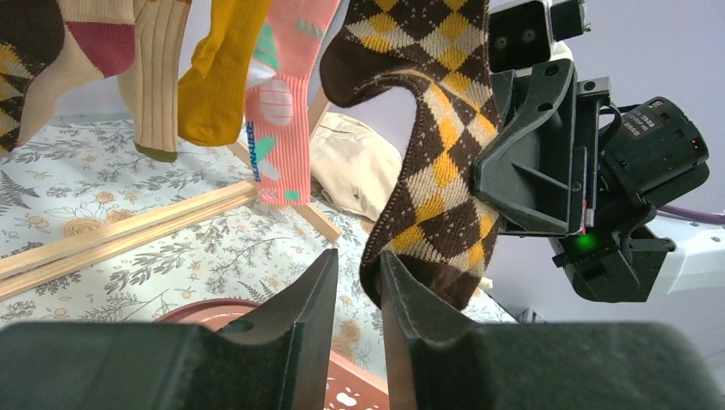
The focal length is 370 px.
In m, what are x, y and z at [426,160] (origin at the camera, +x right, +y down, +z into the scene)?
(0.023, -0.018, 0.138)

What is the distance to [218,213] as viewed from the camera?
506 millimetres

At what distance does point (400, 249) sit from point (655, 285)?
273 mm

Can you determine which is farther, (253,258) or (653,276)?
(253,258)

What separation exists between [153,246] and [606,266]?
453mm

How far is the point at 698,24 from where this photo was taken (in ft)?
1.733

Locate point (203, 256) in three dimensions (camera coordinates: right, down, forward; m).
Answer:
(-0.197, 0.059, 0.449)

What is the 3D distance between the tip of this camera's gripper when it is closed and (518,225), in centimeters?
9.9

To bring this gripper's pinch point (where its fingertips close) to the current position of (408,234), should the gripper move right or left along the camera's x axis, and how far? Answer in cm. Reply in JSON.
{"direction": "right", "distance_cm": 1.9}

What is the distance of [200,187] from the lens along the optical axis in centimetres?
53.2

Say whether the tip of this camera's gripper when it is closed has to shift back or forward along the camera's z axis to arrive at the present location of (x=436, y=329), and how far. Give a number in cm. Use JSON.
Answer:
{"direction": "back", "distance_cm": 7.8}

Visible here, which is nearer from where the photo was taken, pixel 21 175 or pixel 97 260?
pixel 97 260

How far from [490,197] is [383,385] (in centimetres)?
15.7

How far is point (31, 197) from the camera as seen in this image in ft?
1.268

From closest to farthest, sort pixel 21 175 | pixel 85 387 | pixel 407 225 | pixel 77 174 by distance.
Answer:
pixel 85 387 → pixel 407 225 → pixel 21 175 → pixel 77 174

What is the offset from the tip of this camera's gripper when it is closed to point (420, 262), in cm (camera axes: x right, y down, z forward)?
(2.5, 0.3, 0.3)

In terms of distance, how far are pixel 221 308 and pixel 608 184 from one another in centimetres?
28.2

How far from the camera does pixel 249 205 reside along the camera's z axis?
1.835 ft

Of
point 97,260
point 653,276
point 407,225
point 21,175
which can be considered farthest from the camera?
point 21,175

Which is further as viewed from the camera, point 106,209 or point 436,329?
point 106,209

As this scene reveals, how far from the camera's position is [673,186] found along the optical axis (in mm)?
263

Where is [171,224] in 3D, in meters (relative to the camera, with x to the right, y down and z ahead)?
(-0.231, 0.018, 0.437)

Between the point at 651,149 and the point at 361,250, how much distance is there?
1.448 feet

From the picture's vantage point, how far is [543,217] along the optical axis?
0.181 metres

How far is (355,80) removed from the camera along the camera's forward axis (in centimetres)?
18.4

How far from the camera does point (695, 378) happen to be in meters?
0.031

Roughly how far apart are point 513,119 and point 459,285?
0.092 metres
